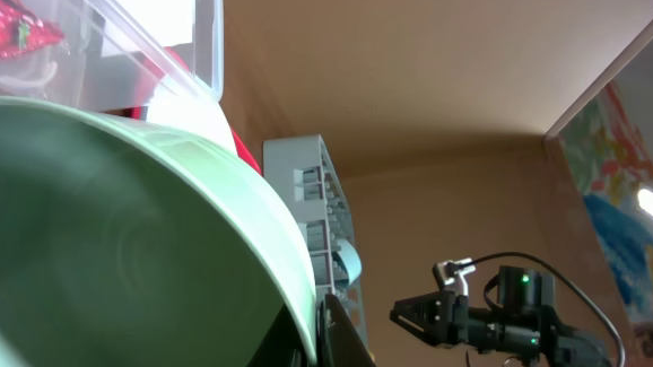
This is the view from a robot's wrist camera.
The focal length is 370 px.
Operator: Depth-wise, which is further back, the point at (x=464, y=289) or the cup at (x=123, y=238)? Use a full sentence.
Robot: As for the point at (x=464, y=289) and the cup at (x=123, y=238), the farther away is the point at (x=464, y=289).
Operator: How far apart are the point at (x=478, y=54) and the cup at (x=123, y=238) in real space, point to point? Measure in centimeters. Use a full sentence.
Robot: The vector from the point at (x=478, y=54) to the cup at (x=123, y=238) has a length of 75.4 centimeters.
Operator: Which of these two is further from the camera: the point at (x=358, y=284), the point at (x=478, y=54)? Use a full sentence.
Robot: Comparing how far the point at (x=358, y=284) and the point at (x=478, y=54) are from the camera, the farther is the point at (x=358, y=284).
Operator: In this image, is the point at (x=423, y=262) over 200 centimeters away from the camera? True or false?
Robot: false
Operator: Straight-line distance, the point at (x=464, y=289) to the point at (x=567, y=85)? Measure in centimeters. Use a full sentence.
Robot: The Euclidean distance from the point at (x=464, y=289) to the point at (x=567, y=85) measures 59.8 centimeters.
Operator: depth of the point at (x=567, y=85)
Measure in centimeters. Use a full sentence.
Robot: Judging by eye, the point at (x=567, y=85) is 86.0 centimeters from the camera.
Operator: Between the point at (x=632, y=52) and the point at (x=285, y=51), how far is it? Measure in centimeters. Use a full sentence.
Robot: From the point at (x=285, y=51) to the point at (x=632, y=52) it is 69.5 centimeters.
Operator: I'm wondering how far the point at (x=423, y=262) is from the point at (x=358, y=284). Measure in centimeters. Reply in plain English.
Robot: Straight-line distance, the point at (x=358, y=284) to the point at (x=423, y=262): 19.9 centimeters.
